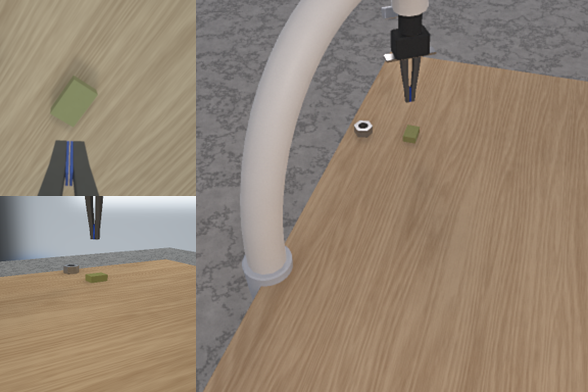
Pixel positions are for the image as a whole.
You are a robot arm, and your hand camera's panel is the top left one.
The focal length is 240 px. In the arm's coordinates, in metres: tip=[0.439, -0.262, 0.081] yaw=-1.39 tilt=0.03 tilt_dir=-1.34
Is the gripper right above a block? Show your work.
Block: pixel (73, 101)
Where the gripper would land: (68, 102)
Error right in the image ≈ 0.006 m
Error up in the image ≈ 0.000 m
Image right, in the arm's axes = (cos(yaw), sin(yaw)) = (cos(-1.39), sin(-1.39)) = (0.180, -0.984)
Image up, in the arm's axes = (-sin(yaw), cos(yaw)) = (0.984, 0.180)
Move = error right × image right + error up × image up = 0.006 × (0.180, -0.984) + 0.000 × (0.984, 0.180) = (0.001, -0.006) m
Goal = tip + move = (0.439, -0.262) + (0.001, -0.006) = (0.440, -0.268) m
Length of the move = √(0.001² + (-0.006)²) = 0.006 m
Lined up (within 0.02 m)? 0.006 < 0.02, so yes
